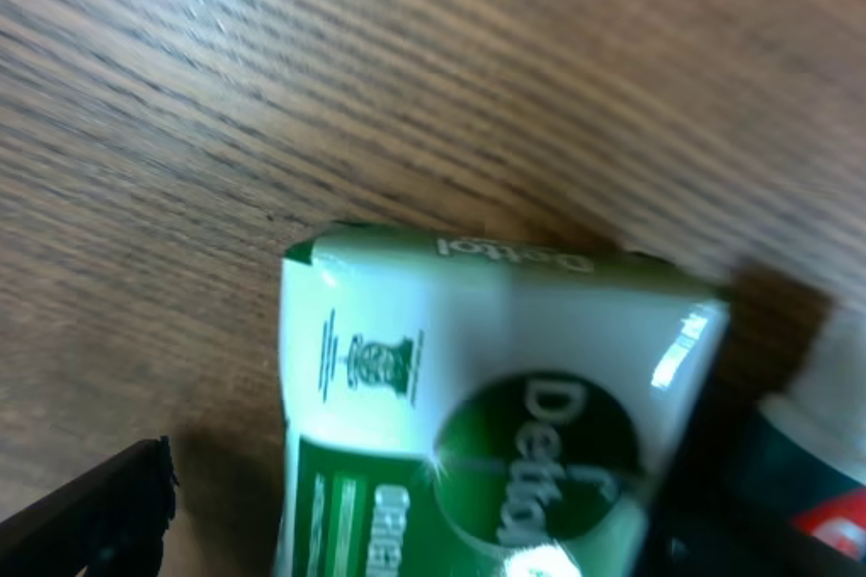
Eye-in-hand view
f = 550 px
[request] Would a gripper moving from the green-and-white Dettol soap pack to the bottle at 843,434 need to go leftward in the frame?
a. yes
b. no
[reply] b
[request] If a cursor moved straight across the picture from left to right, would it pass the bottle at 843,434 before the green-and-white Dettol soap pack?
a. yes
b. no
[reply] b
